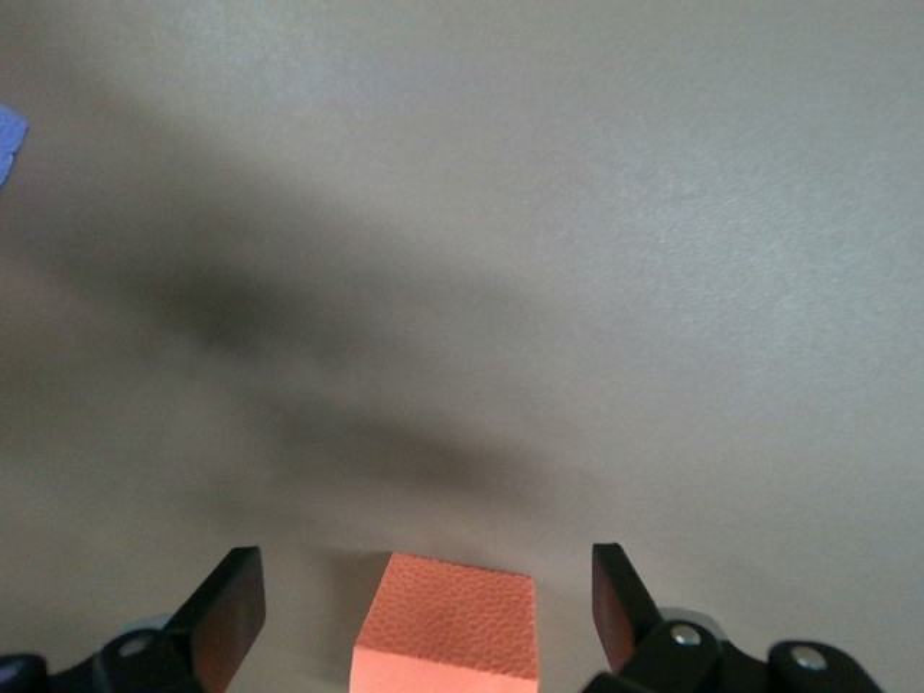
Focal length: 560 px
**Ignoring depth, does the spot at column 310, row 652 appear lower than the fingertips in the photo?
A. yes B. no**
A.

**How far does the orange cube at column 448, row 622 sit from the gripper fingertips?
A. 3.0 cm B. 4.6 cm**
B.

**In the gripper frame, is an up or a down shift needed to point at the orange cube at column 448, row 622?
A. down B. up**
A.

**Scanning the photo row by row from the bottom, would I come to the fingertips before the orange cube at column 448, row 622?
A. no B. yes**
A.

